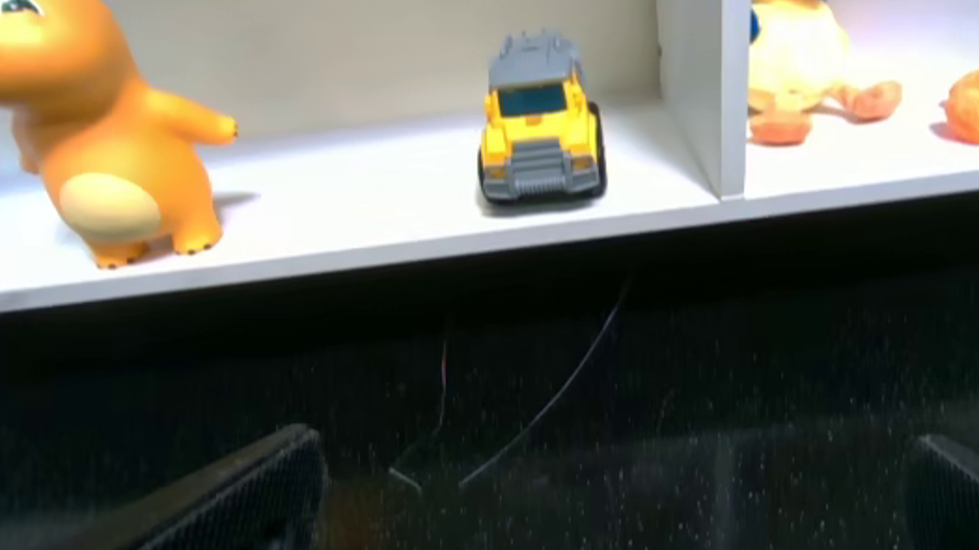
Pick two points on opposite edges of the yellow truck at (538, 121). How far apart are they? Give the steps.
Real size ≈ 8.3 cm
Edge pixels: (533, 37), (543, 197)
Size in pixels = √((543 − 533)² + (197 − 37)²) = 160 px
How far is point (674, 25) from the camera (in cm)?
36.6
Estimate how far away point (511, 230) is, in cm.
29.8
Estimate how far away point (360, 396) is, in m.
0.35
